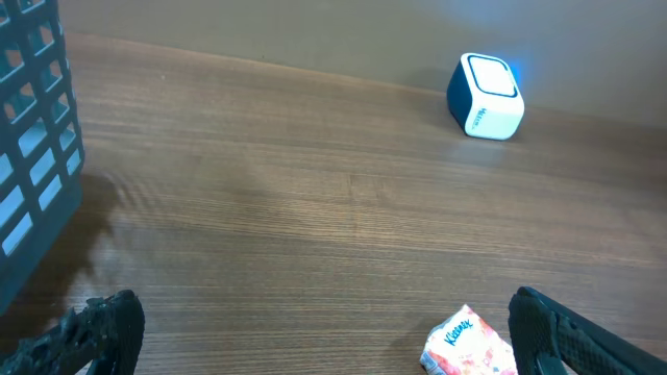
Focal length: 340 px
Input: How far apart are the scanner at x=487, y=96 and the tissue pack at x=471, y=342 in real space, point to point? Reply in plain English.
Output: The direct distance between the scanner at x=487, y=96 and the tissue pack at x=471, y=342 works out to 0.378 meters.
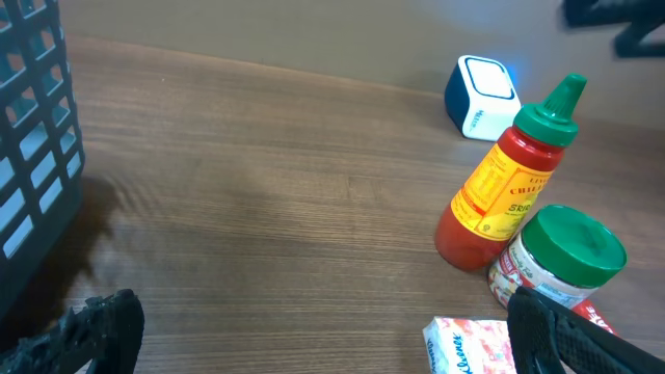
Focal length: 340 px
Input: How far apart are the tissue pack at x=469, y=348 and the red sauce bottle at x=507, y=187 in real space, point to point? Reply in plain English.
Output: The direct distance between the tissue pack at x=469, y=348 and the red sauce bottle at x=507, y=187 works out to 0.121 meters.
